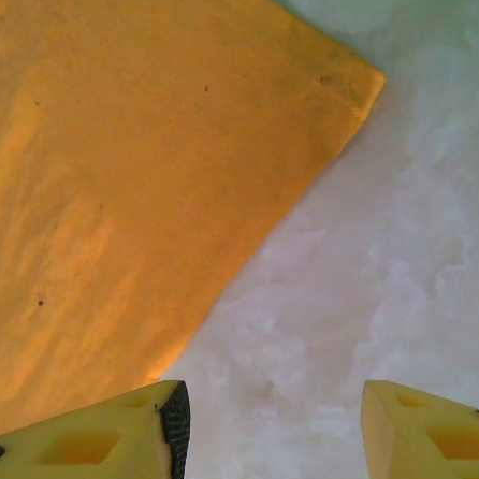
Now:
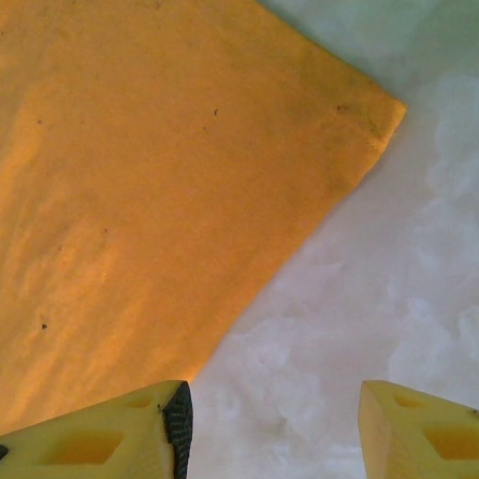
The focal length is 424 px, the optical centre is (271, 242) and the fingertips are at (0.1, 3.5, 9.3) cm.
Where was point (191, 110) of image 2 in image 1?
[183, 87]
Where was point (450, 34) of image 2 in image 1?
[427, 7]
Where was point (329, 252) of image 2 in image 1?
[313, 219]
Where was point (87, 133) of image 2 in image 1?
[83, 113]
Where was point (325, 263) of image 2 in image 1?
[310, 230]
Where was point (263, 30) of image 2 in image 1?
[251, 7]
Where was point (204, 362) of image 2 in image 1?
[195, 330]
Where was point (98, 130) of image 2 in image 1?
[93, 109]
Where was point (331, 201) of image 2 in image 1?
[315, 169]
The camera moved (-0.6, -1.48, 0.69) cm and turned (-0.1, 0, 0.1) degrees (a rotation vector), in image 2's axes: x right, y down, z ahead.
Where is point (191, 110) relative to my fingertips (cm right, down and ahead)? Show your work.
In image 1: (183, 87)
Lens distortion: small
Corrected for the turn = (183, 87) rotated by (0.1, 0, -0.1) degrees = (183, 86)
Parallax in y = 86 - 110 = -24 px
Pixels from centre = 86 - 242 = -156 px
Depth = (focal length · move down - pixels from centre · move ahead) / parallax = (424 · (-1.48) - (-156) · 0.69) / (-24) = (-627.52 - (-107.64)) / (-24) = -519.88 / (-24) = 21.7 cm
Right of the camera = (x - centre x) · depth / focal length = (191 - 271) · 21.7 / 424 = -4.1 cm
Down from the camera = (y - centre y) · depth / focal length = (110 - 242) · 21.7 / 424 = -6.8 cm
From the fingertips = (right, down, depth) - fingertips = (-4.1, -6.8, 21.7) - (0.1, 3.5, 9.3) = (-4.2, -10.3, 12.4) cm
Between the fingers? no
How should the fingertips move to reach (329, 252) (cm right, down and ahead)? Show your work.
In image 1: (313, 219)
Lens distortion: small
Corrected for the turn = (313, 219) rotated by (0.1, 0, -0.1) degrees = (313, 218)
Parallax in y = 218 - 252 = -34 px
Pixels from centre = 218 - 242 = -24 px
Depth = (focal length · move down - pixels from centre · move ahead) / parallax = (424 · (-1.48) - (-24) · 0.69) / (-34) = (-627.52 - (-16.56)) / (-34) = -610.96 / (-34) = 18.0 cm
Right of the camera = (x - centre x) · depth / focal length = (329 - 271) · 18.0 / 424 = 2.5 cm
Down from the camera = (y - centre y) · depth / focal length = (252 - 242) · 18.0 / 424 = 0.4 cm
From the fingertips = (right, down, depth) - fingertips = (2.5, 0.4, 18.0) - (0.1, 3.5, 9.3) = (2.4, -3.1, 8.7) cm
Between the fingers? no
